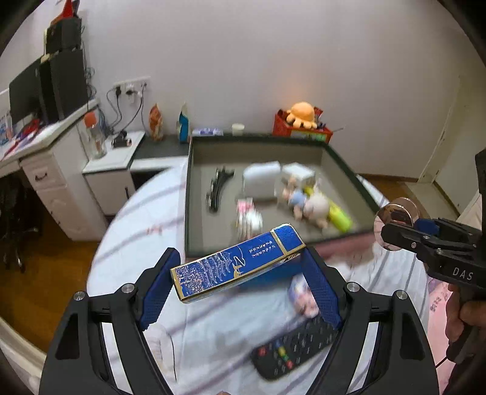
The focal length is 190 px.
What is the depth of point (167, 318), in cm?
15.9
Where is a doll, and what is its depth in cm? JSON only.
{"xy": [307, 204], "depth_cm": 25.6}
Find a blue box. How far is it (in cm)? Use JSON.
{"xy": [237, 263], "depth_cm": 10.0}
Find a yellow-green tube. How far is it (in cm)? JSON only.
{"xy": [340, 217], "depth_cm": 26.4}
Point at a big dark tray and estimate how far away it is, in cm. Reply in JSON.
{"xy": [338, 160], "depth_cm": 33.1}
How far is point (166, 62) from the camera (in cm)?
77.9
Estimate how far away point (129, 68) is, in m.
0.741
